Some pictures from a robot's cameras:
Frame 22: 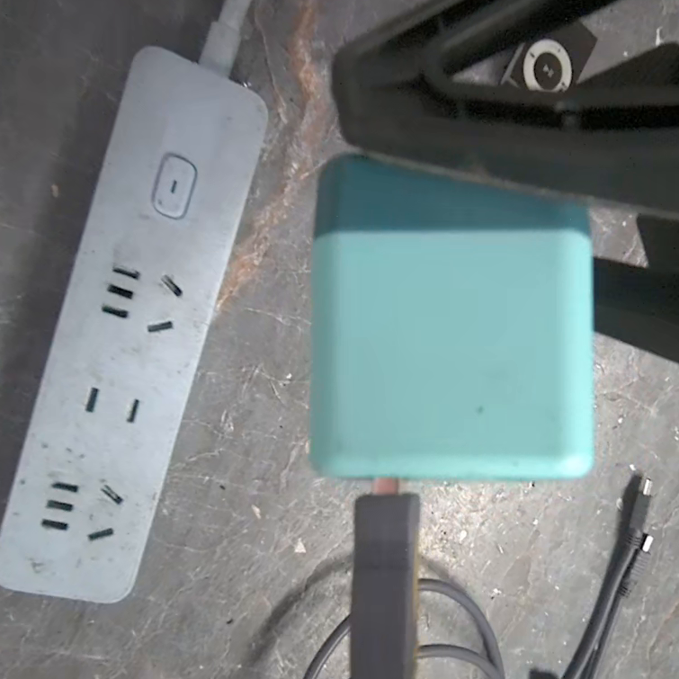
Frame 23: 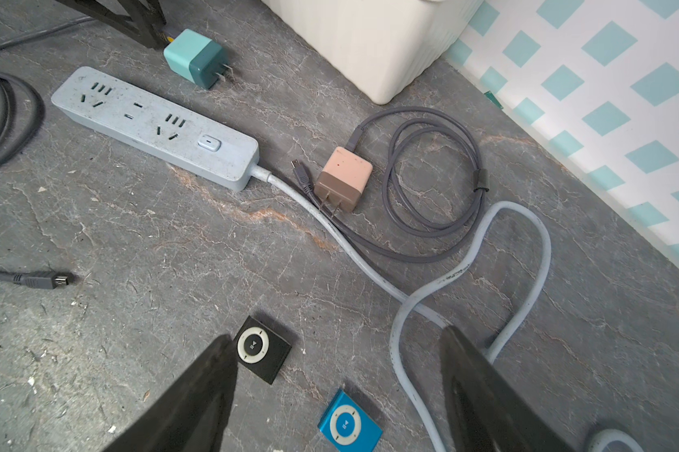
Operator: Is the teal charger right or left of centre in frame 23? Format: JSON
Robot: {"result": "left"}
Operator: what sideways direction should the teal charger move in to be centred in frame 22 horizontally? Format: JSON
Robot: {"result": "left"}
